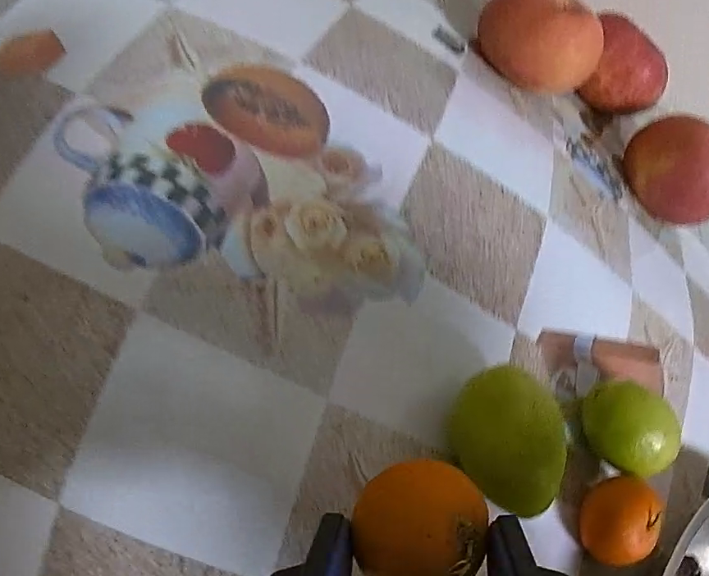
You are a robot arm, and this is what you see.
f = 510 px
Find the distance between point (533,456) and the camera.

149 mm

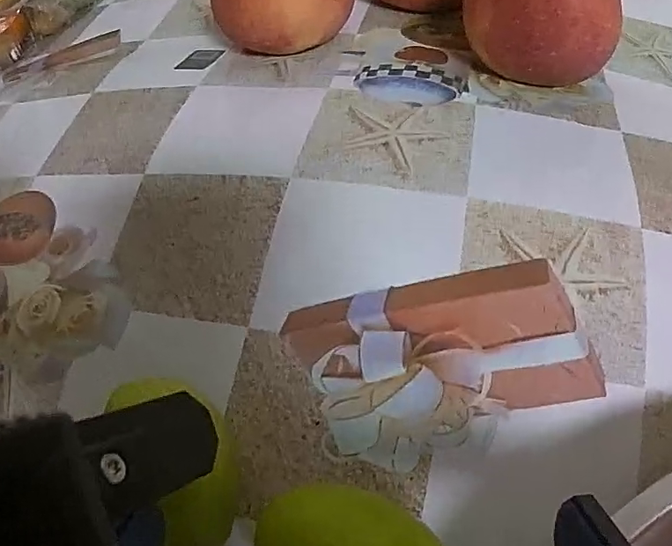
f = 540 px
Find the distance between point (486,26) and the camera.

223 mm

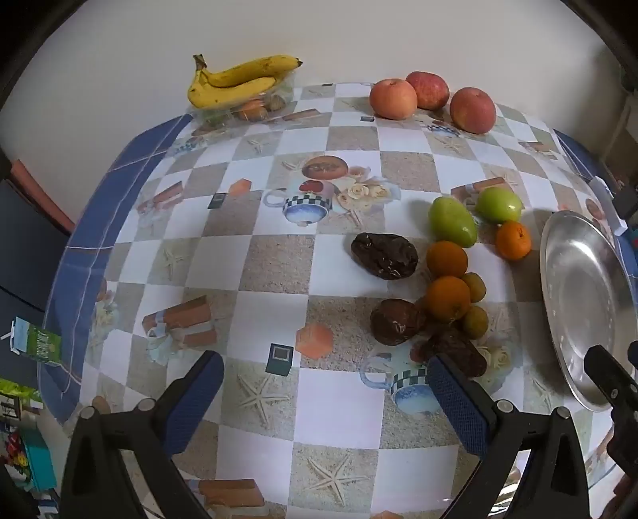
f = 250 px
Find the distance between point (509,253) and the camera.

189 mm

